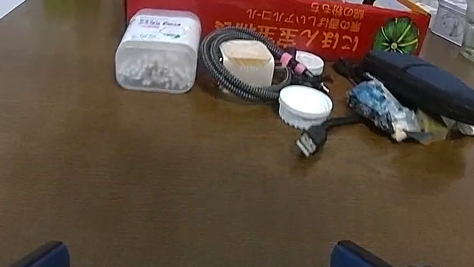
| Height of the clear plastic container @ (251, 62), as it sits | 3.3 centimetres |
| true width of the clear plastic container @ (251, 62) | 4.3 centimetres |
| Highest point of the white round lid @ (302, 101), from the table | 1.8 centimetres |
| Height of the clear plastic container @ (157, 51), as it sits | 4.5 centimetres |
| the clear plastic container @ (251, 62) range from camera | 32.0 centimetres |
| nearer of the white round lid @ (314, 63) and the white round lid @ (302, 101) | the white round lid @ (302, 101) |
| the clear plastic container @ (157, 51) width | 6.1 centimetres |
